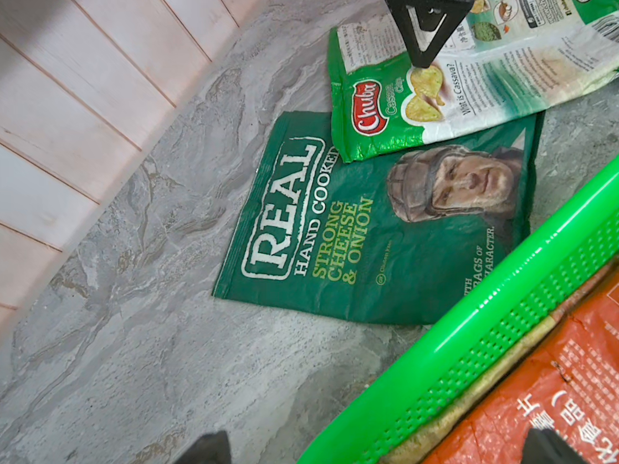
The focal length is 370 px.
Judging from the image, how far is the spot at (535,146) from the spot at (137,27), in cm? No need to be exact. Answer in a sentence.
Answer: The actual distance between the spot at (535,146) and the spot at (137,27) is close to 43 centimetres.
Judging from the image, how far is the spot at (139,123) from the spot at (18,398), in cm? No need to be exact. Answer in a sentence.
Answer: The actual distance between the spot at (139,123) and the spot at (18,398) is close to 28 centimetres.
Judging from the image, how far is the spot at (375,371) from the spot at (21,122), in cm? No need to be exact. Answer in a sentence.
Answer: The actual distance between the spot at (375,371) and the spot at (21,122) is close to 40 centimetres.
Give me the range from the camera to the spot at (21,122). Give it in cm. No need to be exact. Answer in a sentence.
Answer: The z-distance from the camera to the spot at (21,122) is 41 centimetres.
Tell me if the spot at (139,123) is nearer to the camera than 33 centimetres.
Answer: No
